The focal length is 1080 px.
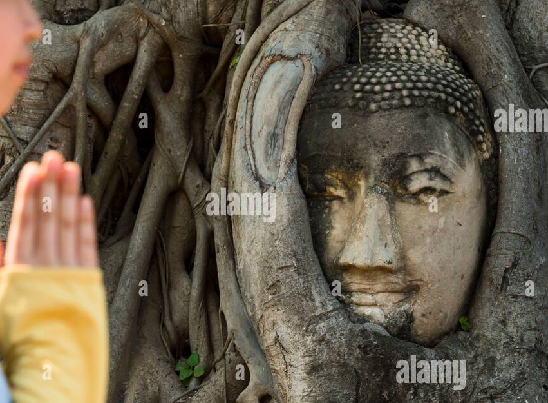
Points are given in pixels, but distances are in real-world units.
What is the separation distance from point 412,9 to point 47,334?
3.09 m

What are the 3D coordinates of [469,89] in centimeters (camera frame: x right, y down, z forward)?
(67, -38, 374)

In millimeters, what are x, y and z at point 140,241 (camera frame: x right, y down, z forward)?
(-545, 162, 4369)

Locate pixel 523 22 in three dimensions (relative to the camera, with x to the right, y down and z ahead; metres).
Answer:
(0.96, -0.69, 4.22)

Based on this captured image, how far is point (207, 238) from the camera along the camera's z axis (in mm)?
4335

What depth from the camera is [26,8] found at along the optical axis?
1.23 m

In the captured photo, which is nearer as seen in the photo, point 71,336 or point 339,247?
point 71,336

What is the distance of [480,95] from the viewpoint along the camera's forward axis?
12.4 ft

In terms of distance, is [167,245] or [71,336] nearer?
[71,336]

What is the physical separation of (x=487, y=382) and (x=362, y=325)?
459mm

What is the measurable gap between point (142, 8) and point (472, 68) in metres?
1.37

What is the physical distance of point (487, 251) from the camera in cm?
364

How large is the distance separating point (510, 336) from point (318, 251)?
26.8 inches

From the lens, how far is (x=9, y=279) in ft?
3.82

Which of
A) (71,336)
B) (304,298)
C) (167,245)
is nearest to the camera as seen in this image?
(71,336)

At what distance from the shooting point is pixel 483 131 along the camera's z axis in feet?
12.1

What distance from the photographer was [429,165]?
3517mm

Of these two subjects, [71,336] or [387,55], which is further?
[387,55]

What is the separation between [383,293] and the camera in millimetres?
3474

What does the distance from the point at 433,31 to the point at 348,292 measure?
3.52ft

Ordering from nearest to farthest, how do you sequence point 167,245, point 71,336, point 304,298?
point 71,336, point 304,298, point 167,245

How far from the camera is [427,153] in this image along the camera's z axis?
3.52 m

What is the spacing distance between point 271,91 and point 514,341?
1.14 metres
